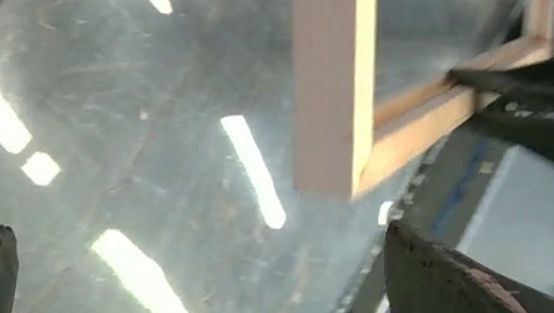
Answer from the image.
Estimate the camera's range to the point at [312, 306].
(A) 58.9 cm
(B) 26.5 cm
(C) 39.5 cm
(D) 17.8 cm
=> C
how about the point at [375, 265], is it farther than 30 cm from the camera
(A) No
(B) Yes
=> B
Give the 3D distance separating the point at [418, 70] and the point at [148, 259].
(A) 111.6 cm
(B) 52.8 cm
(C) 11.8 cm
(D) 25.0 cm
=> D
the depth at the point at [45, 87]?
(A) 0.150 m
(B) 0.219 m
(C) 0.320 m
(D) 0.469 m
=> B
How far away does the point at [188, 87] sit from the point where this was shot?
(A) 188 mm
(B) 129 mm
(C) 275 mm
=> C
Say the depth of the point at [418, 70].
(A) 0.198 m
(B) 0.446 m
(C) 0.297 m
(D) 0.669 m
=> B
